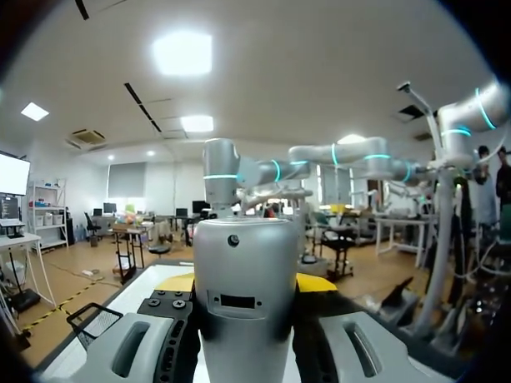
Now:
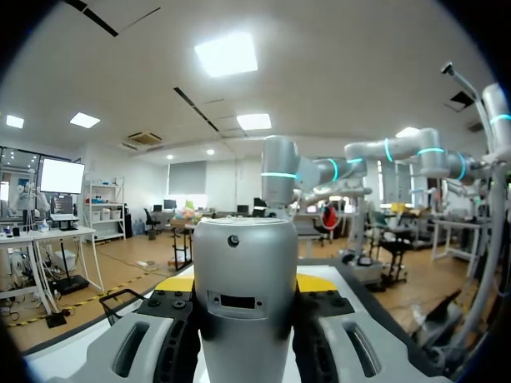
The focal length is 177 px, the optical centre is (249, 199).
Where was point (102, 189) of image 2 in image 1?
[45, 191]
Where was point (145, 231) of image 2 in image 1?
[86, 238]
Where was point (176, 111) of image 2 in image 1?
[122, 108]
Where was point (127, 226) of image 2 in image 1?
[70, 232]
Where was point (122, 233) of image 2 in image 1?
[65, 240]
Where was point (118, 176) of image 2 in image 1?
[60, 177]
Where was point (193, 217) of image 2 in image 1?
[135, 221]
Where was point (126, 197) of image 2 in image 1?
[67, 200]
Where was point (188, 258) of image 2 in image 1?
[132, 264]
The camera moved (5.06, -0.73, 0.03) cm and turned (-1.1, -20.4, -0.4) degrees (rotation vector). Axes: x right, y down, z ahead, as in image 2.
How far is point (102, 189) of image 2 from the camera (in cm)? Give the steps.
Same point in image 1: (45, 191)
Lens distortion: too large to triangulate
Estimated depth ~ 357.5 cm
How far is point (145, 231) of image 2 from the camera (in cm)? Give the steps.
Same point in image 1: (86, 238)
Lens distortion: too large to triangulate
Estimated depth ~ 504.2 cm
